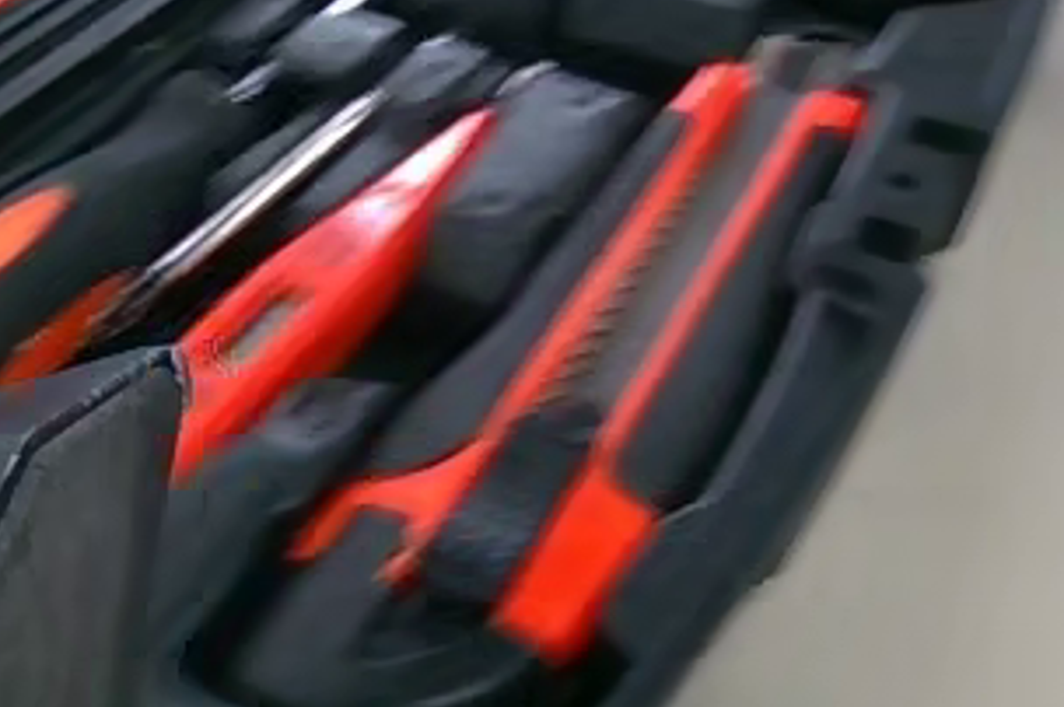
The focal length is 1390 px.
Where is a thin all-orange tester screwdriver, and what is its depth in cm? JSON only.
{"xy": [337, 271], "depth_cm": 19.4}
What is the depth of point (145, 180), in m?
0.21
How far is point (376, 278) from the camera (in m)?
0.20
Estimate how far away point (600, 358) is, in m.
0.18
